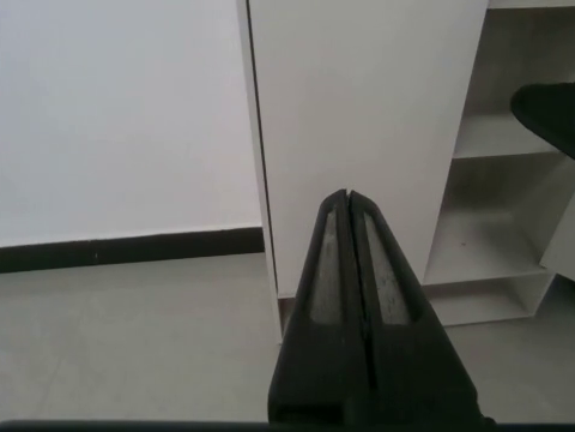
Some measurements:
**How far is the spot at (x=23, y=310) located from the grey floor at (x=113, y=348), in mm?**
199

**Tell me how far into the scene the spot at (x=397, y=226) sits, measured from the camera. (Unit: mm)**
497

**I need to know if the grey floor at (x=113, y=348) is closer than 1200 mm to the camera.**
Yes

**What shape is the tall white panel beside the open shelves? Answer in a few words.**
A flat, upright rectangle.

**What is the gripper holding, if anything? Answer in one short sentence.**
The gripper is not holding anything.

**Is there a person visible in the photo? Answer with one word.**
No

